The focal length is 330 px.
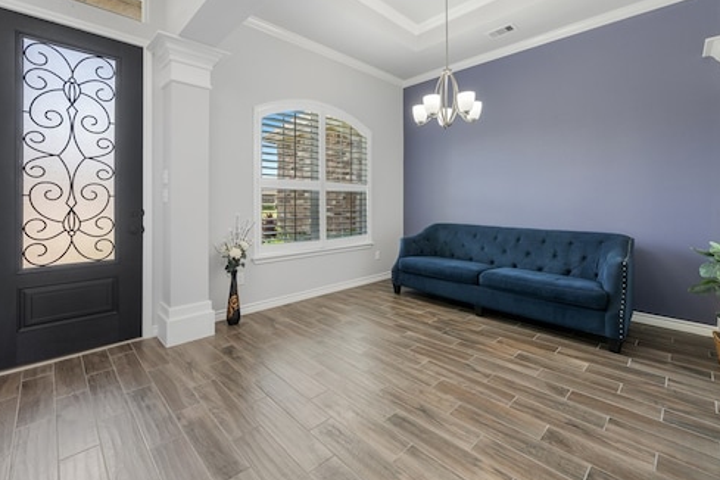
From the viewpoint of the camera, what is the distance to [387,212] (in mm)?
5176

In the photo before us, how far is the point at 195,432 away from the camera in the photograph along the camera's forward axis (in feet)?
5.82

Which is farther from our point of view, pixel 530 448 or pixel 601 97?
pixel 601 97

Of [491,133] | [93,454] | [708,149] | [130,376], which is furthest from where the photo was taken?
[491,133]

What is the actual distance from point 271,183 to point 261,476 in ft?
9.31

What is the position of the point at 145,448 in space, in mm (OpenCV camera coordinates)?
(-1059, 1006, 1652)

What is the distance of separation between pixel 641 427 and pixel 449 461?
3.66 ft

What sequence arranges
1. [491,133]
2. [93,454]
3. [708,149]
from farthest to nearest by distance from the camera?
1. [491,133]
2. [708,149]
3. [93,454]

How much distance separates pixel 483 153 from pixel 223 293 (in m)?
3.64

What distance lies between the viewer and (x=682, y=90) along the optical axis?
3.12 meters

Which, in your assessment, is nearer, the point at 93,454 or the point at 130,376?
the point at 93,454

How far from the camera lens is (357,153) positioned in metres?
4.67

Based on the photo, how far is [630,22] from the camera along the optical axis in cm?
329

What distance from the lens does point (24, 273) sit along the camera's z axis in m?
2.30

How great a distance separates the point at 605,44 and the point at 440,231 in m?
2.70

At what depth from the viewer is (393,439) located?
177cm

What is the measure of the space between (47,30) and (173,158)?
120 centimetres

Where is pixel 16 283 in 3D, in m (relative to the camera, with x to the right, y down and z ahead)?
(-2.46, 0.30, 2.28)

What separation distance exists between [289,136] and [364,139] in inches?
50.5

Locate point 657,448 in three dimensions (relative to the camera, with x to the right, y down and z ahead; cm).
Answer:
(144, 100, 177)

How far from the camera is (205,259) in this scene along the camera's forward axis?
2992mm

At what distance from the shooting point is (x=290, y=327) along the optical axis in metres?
3.22

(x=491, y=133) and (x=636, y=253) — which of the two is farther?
(x=491, y=133)
